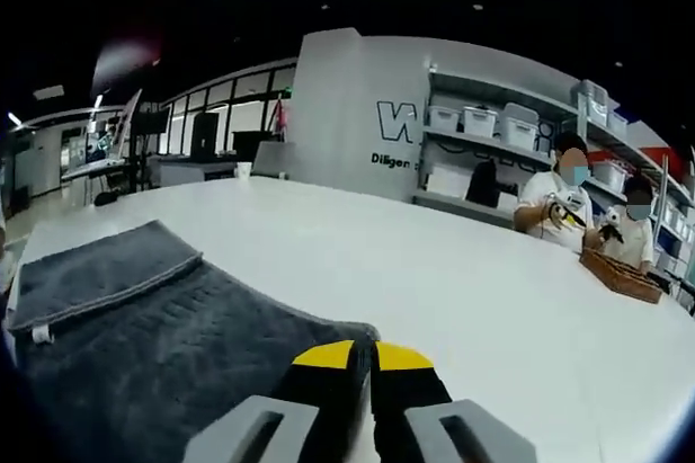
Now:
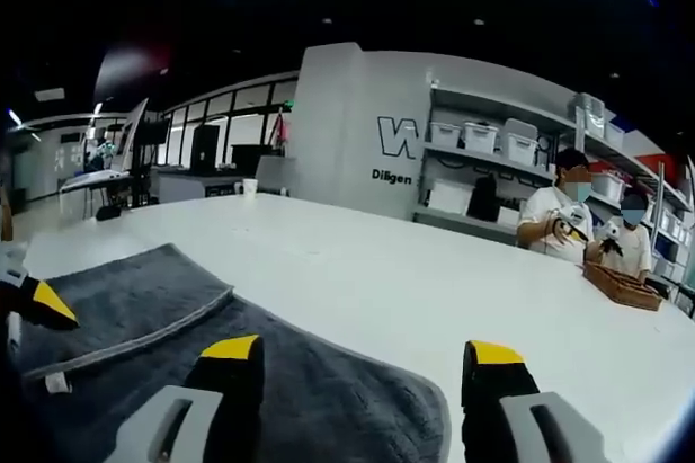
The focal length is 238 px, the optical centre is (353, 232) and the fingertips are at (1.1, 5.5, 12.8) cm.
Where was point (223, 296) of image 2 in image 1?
[190, 260]
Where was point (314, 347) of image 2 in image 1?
[263, 308]
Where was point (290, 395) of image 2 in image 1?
[226, 350]
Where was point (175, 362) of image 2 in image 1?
[139, 314]
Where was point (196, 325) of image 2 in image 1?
[164, 284]
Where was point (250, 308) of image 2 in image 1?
[214, 271]
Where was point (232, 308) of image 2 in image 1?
[198, 271]
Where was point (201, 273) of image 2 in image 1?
[178, 242]
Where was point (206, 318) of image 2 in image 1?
[175, 279]
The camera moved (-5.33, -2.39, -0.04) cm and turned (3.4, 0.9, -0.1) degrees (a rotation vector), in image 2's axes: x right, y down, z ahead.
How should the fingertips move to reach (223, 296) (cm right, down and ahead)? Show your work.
Match in image 1: (190, 260)
Lens distortion: too large to triangulate
Estimated depth ≈ 23.4 cm
Right of the camera ≈ -14.8 cm
Down from the camera ≈ 7.3 cm
Offset = (right, down, depth) - fingertips = (-14.8, 7.3, 23.4) - (1.1, 5.5, 12.8) = (-15.9, 1.8, 10.6) cm
If I closed now, would that point be between the fingertips? no
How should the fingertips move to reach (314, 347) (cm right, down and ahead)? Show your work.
Match in image 1: (263, 308)
Lens distortion: too large to triangulate
Estimated depth ≈ 20.0 cm
Right of the camera ≈ -3.6 cm
Down from the camera ≈ 10.7 cm
Offset = (right, down, depth) - fingertips = (-3.6, 10.7, 20.0) - (1.1, 5.5, 12.8) = (-4.7, 5.2, 7.2) cm
If I closed now, would that point be between the fingertips? no
